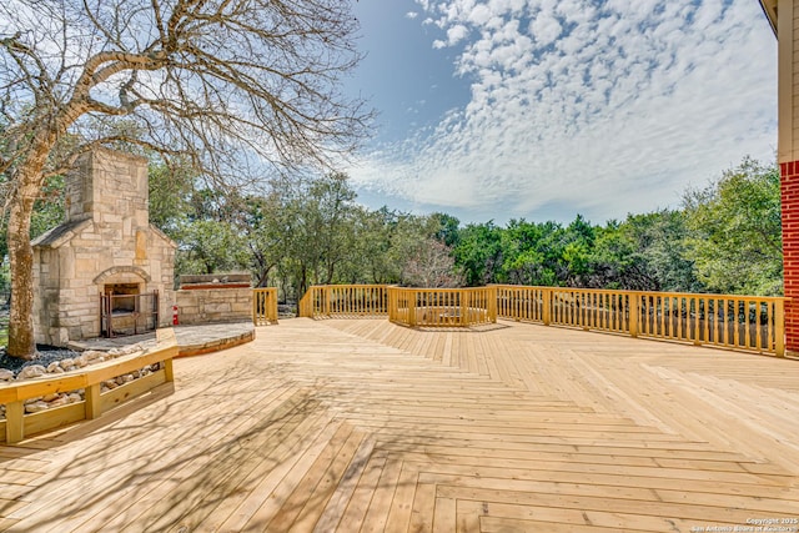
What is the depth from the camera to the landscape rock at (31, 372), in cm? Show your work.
Edges: (16, 375), (46, 369)
Actual size across the line of sight: about 29.2 cm
Apparent size = sqrt((46 - 16)^2 + (375 - 369)^2) = 31 px
Focal length: about 310 px
Distance = focal length * actual size / apparent size = 310 * 29.2 / 31 = 292.0 cm
